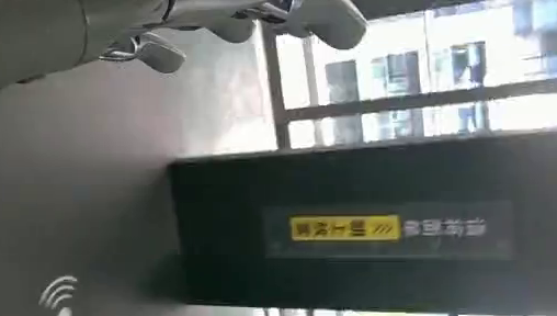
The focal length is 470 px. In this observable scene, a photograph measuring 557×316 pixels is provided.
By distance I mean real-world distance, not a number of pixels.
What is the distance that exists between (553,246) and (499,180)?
0.067 meters

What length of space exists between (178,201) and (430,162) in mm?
244

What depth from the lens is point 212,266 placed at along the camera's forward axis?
470mm

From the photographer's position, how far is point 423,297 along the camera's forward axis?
41.9cm

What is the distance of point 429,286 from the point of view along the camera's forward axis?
16.39 inches

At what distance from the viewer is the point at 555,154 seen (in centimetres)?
37.8

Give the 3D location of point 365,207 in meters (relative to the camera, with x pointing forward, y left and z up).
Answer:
(0.419, -0.075, -0.044)

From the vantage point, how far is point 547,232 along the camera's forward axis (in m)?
0.388

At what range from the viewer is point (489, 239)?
398 millimetres

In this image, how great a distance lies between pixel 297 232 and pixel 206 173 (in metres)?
0.105

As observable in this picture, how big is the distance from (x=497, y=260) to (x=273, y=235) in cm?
19.1

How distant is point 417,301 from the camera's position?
1.381 ft

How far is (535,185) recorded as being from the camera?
1.260ft

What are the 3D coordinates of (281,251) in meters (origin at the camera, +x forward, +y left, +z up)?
(0.446, -0.002, -0.088)

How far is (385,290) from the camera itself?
42.6 centimetres

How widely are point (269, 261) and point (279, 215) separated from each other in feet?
0.153

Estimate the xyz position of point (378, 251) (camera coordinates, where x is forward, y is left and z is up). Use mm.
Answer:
(422, -87, -83)

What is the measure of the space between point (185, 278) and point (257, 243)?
0.093 metres
